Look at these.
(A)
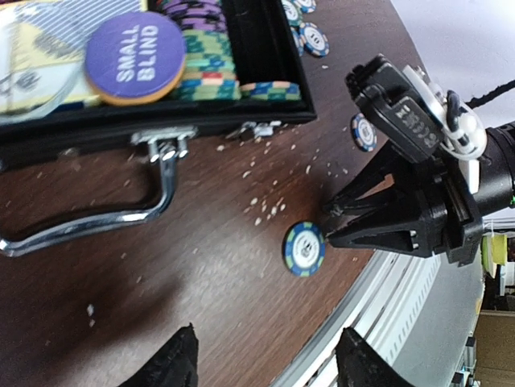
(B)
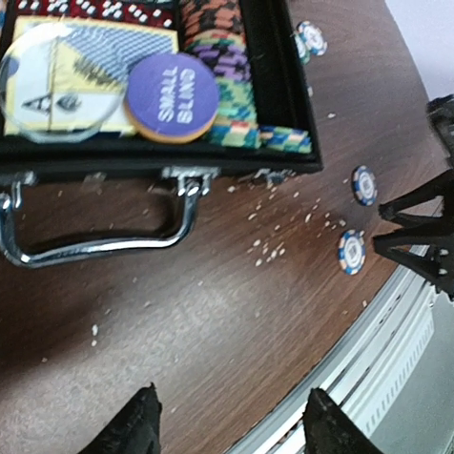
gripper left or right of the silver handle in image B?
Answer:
right
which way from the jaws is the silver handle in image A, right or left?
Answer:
left
